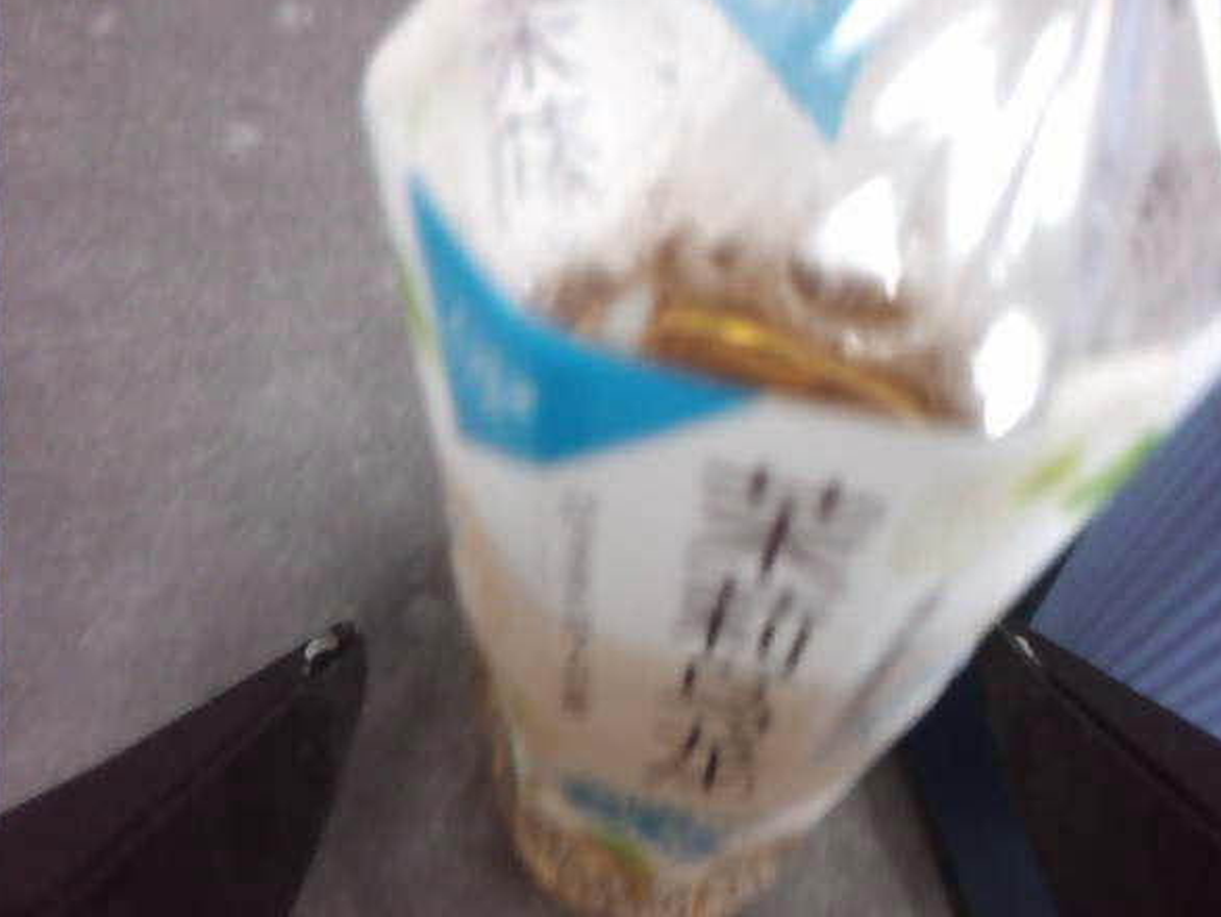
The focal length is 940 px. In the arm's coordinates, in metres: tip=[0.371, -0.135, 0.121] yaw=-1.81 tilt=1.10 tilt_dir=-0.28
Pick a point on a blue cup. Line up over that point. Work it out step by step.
Blue cup: pixel (1188, 592)
Where the gripper would land: (640, 883)
Offset right in the image ~ 0.082 m
Offset up in the image ~ 0.019 m
Image right, in the arm's axes = (cos(yaw), sin(yaw)) = (cos(-1.81), sin(-1.81)) = (-0.237, -0.972)
Image up, in the arm's axes = (-sin(yaw), cos(yaw)) = (0.972, -0.237)
Move = offset right * image right + offset up * image up = 0.082 * (-0.237, -0.972) + 0.019 * (0.972, -0.237) = (-0.001, -0.084) m
Target = tip + move = (0.371, -0.135) + (-0.001, -0.084) = (0.370, -0.219) m
Distance to move = sqrt((-0.001)**2 + (-0.084)**2) = 0.084 m
Lined up already (within 0.02 m)? 0.084 >= 0.02, so no
